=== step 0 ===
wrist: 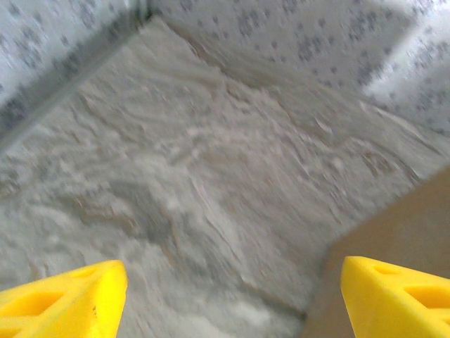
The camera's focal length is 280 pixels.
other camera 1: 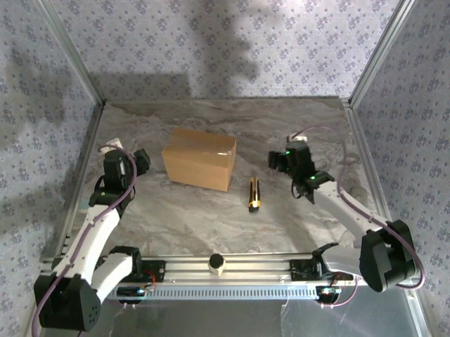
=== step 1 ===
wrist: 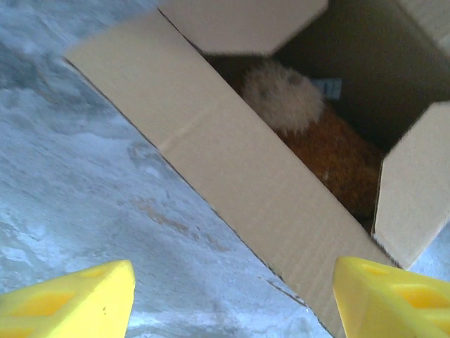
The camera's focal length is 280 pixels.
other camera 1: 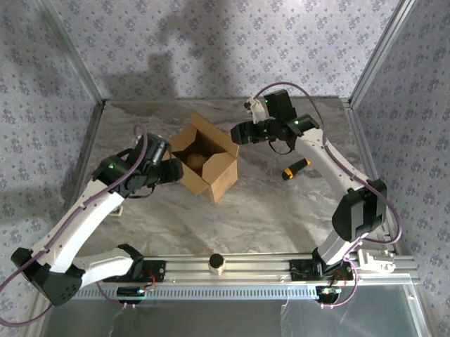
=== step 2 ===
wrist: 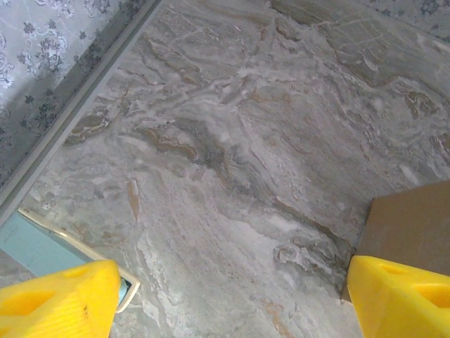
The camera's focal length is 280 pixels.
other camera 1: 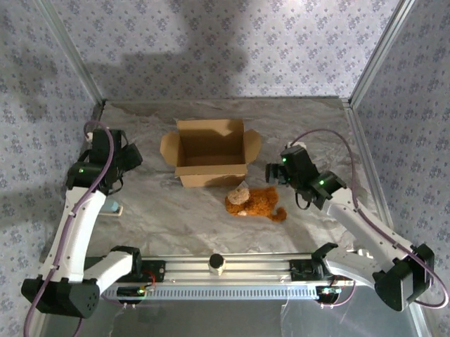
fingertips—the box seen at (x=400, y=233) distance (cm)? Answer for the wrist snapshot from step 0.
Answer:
15.9 centimeters
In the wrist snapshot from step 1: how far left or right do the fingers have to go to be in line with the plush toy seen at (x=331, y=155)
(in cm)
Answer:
9.1 centimeters right
